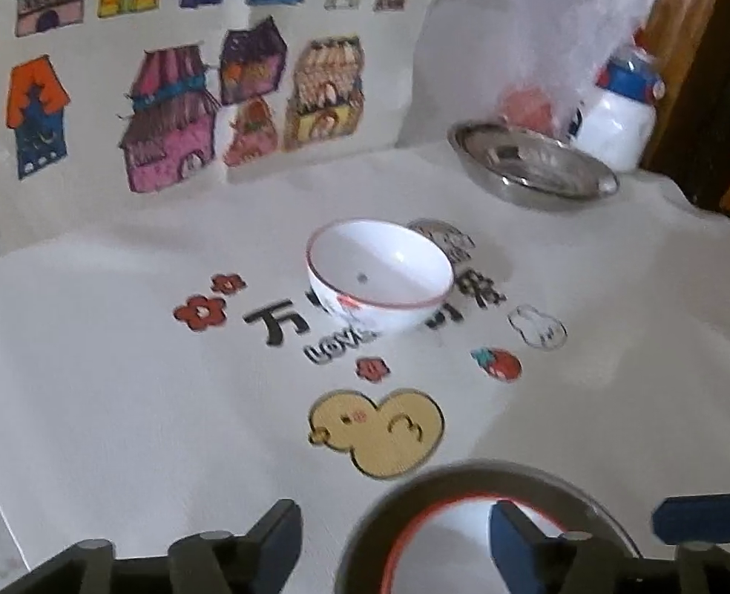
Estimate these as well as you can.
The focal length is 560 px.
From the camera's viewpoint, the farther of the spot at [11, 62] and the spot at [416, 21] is the spot at [416, 21].
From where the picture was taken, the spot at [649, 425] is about 12 in away.
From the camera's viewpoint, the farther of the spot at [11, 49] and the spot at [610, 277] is the spot at [610, 277].
